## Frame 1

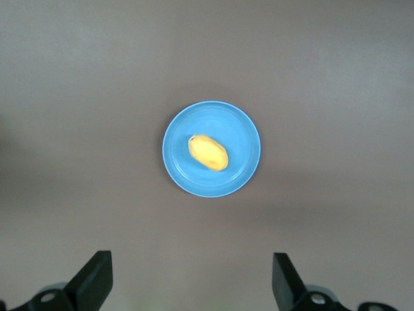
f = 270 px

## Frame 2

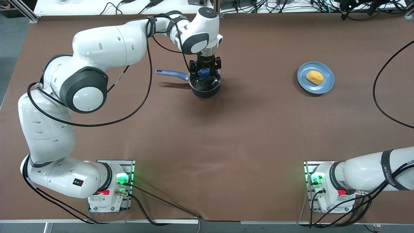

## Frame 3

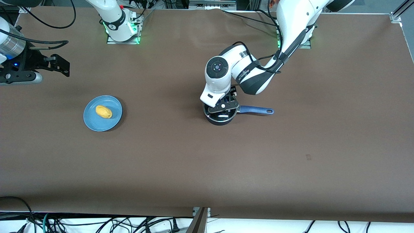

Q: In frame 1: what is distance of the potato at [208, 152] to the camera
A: 516 mm
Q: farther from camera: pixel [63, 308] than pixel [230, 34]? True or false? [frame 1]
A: false
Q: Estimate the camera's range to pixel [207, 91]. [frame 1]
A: 554 mm
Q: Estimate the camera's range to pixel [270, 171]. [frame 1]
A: 592 mm
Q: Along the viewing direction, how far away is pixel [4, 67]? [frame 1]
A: 529 mm
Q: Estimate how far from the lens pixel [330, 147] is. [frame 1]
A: 588 mm
